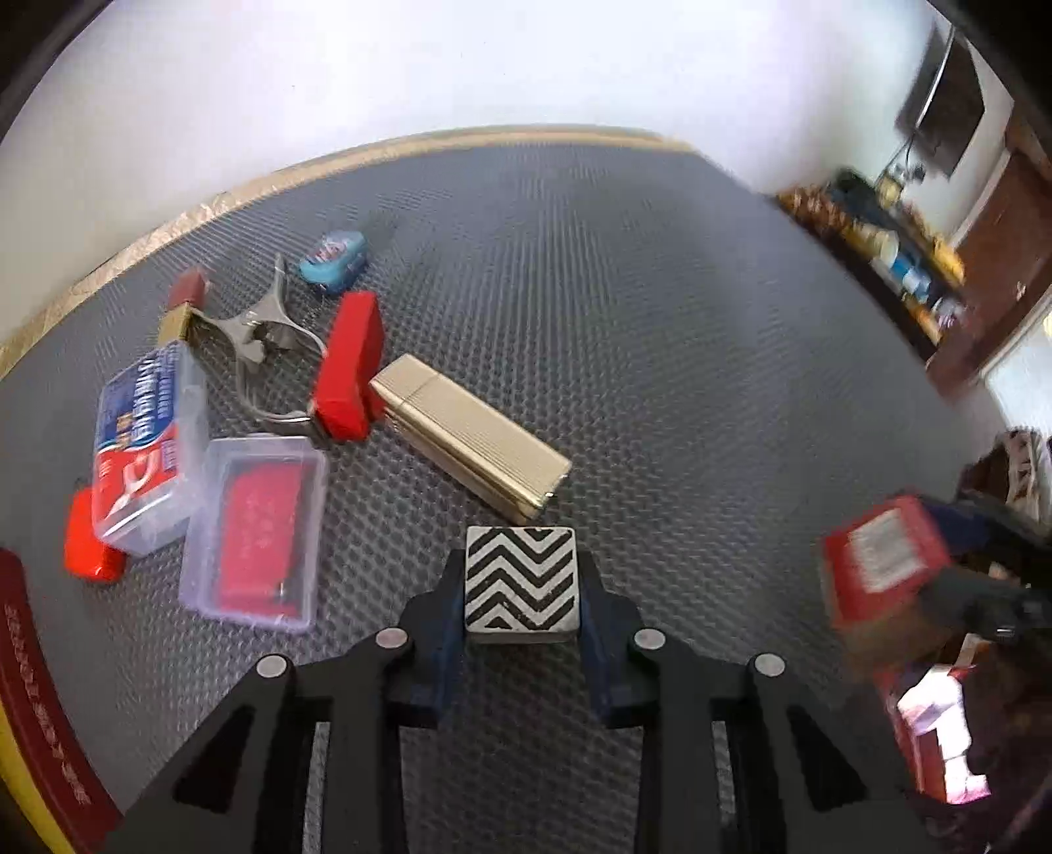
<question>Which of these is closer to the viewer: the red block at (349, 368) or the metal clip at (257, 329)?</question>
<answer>the red block</answer>
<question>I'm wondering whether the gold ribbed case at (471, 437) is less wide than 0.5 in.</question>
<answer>nope</answer>
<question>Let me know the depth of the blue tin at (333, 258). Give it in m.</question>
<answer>about 0.191 m</answer>
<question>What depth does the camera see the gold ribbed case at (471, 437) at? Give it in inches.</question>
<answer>about 5.8 in</answer>
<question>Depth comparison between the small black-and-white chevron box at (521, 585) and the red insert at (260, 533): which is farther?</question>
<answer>the red insert</answer>
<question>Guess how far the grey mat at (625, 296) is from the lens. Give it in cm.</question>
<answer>about 22.6 cm</answer>
